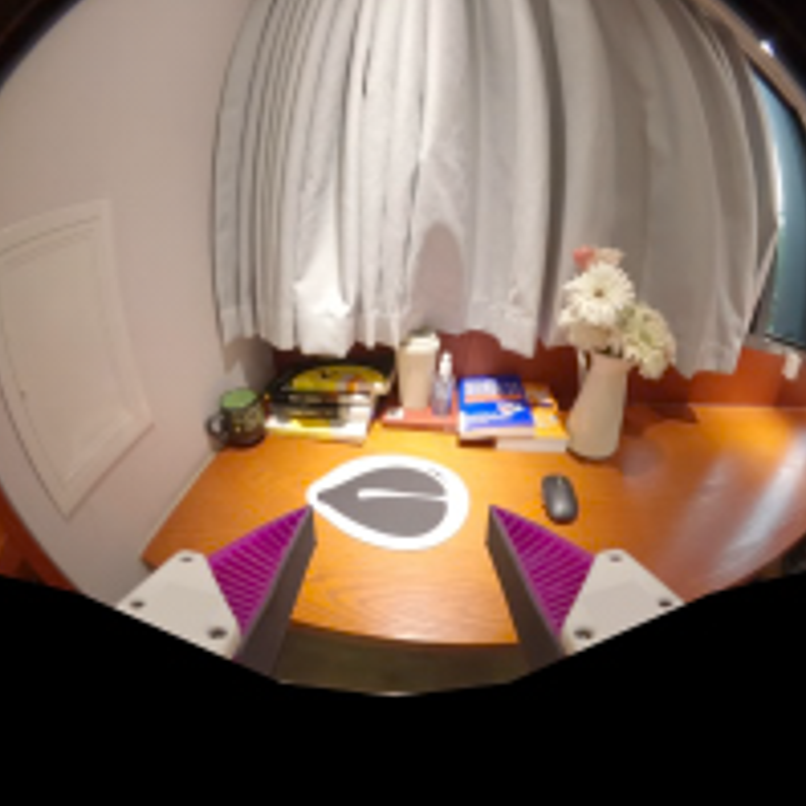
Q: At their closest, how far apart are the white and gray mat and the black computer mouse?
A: 125 mm
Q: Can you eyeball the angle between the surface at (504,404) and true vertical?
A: 83 degrees
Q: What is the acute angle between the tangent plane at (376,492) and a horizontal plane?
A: 1 degree
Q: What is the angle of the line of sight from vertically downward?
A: 58 degrees
